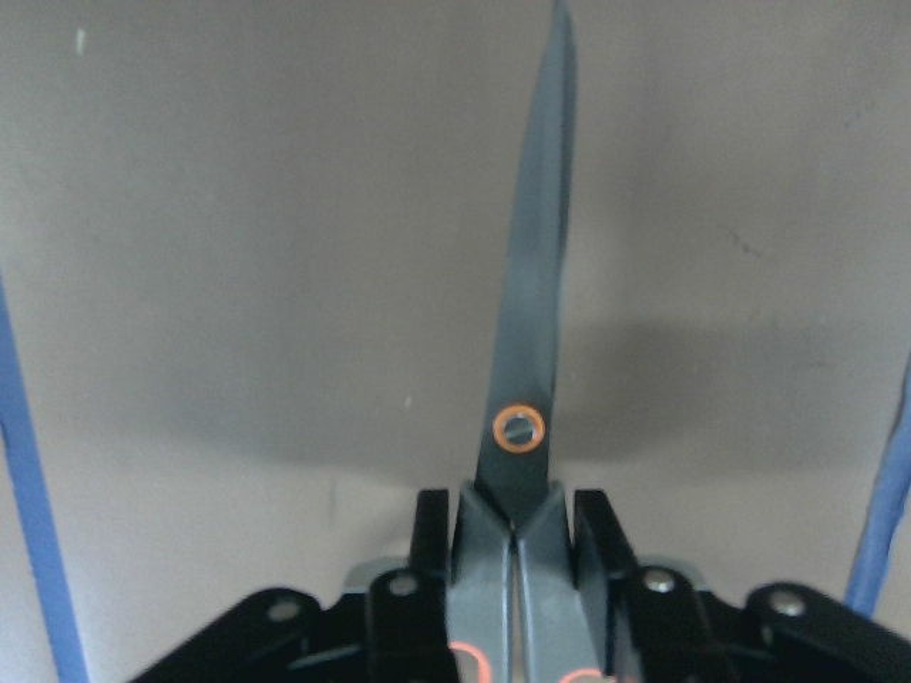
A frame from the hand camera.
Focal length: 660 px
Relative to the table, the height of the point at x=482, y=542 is 4.6 cm.
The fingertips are 2.6 cm off the table.
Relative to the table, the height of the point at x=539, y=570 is 4.7 cm.
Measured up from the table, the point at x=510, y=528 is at 4.3 cm.
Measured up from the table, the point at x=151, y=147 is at 0.0 cm.
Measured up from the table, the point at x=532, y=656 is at 5.3 cm.
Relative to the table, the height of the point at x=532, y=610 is 5.0 cm.
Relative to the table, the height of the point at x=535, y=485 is 4.1 cm.
